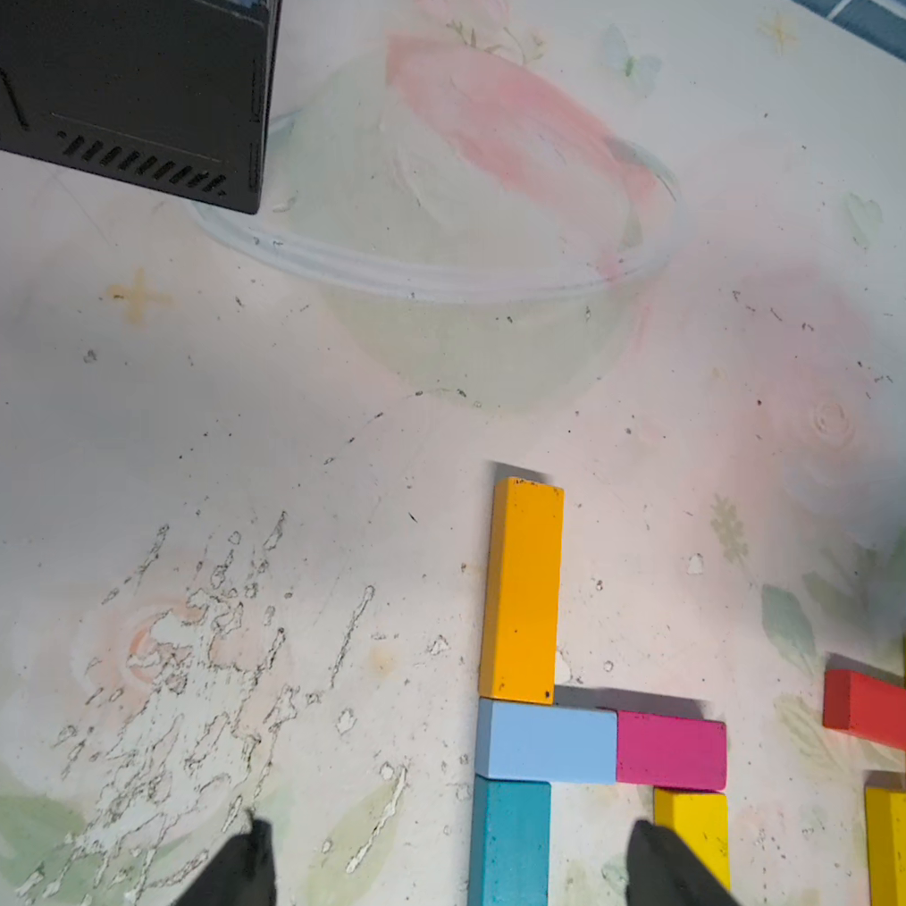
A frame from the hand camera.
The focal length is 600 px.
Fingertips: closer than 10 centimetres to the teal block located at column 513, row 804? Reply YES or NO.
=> NO
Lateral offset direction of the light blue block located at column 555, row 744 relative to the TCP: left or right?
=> I'm going with right.
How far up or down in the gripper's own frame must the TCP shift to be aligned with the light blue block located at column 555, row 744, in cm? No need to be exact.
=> It's 12 centimetres down in the gripper's frame.
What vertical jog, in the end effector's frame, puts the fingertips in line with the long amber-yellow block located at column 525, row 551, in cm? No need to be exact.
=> Move the gripper 5 centimetres down.
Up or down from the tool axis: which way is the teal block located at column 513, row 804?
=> Move down.
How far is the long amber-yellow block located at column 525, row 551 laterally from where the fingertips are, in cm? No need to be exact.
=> 3 centimetres to the right, approximately.
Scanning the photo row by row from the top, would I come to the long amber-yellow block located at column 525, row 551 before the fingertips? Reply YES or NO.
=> YES.
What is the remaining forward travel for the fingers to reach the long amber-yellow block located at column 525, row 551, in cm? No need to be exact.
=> The long amber-yellow block located at column 525, row 551: 16 centimetres.
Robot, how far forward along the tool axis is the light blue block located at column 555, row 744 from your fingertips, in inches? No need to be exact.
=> Looks like 5 inches.
